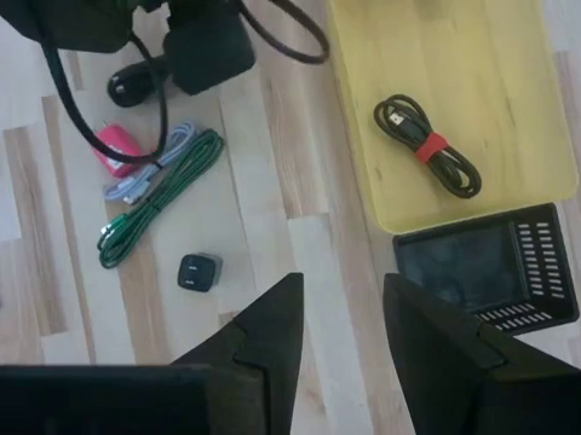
Query: Would the pink plug charger seen at column 116, row 138 sit on the left once the photo is rotated through 180 degrees?
Result: no
Query: Ranking the objects by how close they appear to the image's bottom edge, closest first, does the tiny black cube seen at column 200, row 266 rank above the pink plug charger seen at column 116, row 138?
Result: yes
Query: Which edge of the tiny black cube seen at column 200, row 266, left or right as the camera sees it, should a person grab to hold it at the end farthest from the gripper?
Result: left
Query: If the gripper sweeps from the far right of the camera view to the far left, does it pass the pink plug charger seen at column 116, row 138 before or after passing its current position?
Result: after
